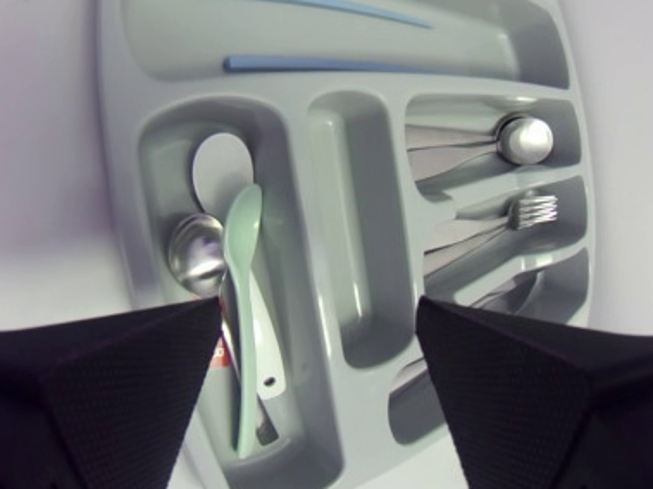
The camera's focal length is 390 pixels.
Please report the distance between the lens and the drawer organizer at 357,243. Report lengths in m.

approx. 0.202 meters

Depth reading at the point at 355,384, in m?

approx. 0.173 meters

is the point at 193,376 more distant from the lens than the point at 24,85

nope

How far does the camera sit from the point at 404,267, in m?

approx. 0.184 meters

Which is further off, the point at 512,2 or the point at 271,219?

the point at 512,2

